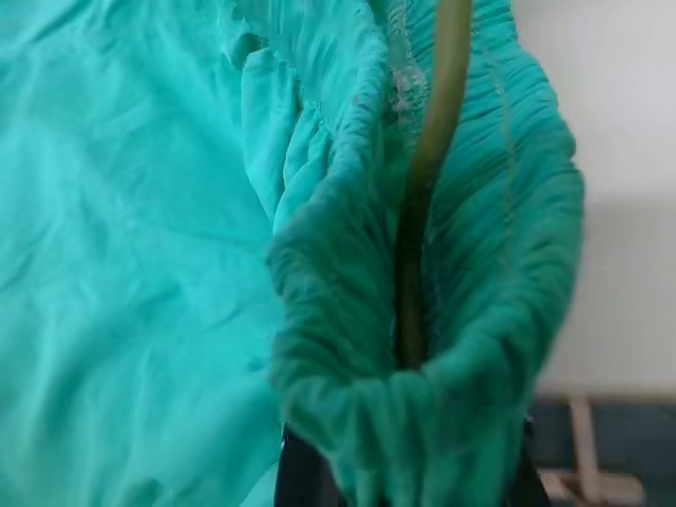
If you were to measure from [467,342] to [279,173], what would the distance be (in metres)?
0.080

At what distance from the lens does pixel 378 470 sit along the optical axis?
0.184 feet

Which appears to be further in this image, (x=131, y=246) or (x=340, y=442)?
(x=131, y=246)

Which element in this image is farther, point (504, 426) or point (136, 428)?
point (136, 428)

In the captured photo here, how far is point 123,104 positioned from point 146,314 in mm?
91

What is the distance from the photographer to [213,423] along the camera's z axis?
121 mm

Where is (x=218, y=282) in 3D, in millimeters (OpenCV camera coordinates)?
(-38, 10, 139)

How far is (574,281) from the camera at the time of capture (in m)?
0.073

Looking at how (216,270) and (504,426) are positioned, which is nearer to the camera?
(504,426)

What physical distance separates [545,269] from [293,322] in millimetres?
44

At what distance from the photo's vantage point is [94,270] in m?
0.151

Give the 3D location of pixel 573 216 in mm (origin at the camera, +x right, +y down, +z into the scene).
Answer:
(44, -7, 77)

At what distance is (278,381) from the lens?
6.2 cm

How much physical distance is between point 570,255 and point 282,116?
0.294 feet

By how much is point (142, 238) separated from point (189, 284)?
0.089ft

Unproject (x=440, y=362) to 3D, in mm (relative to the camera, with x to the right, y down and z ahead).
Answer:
(16, 16, 60)

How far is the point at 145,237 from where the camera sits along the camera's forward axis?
5.87 inches

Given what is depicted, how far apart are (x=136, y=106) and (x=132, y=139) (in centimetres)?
1.6

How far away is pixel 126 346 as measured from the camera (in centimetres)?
14.0

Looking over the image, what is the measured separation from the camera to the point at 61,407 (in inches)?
5.53

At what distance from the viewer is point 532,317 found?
6.7cm
